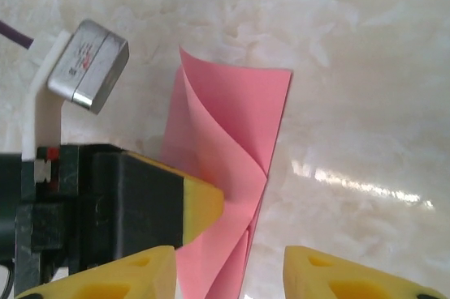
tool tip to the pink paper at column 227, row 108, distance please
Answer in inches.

5.3 in

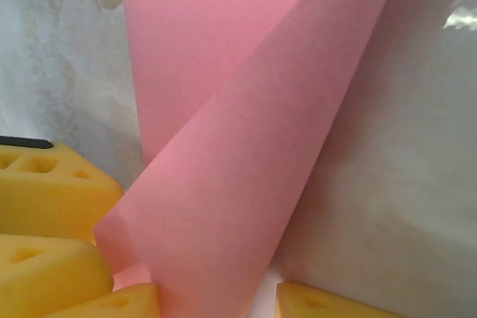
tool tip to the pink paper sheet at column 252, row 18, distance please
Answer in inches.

2.6 in

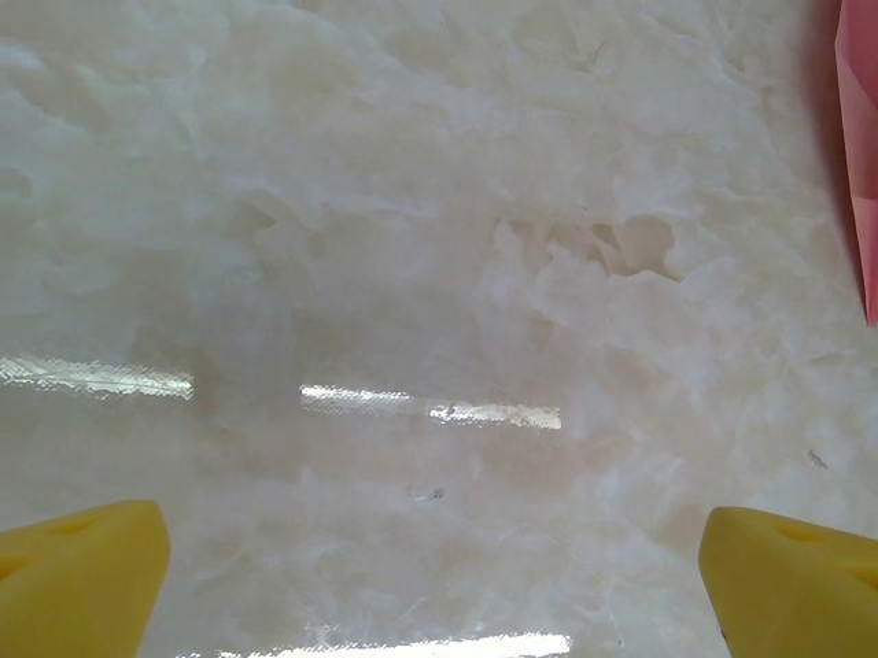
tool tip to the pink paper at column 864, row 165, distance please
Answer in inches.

11.1 in

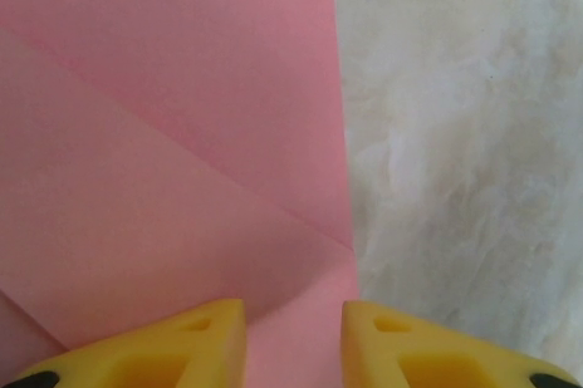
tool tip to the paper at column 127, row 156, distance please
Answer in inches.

1.8 in

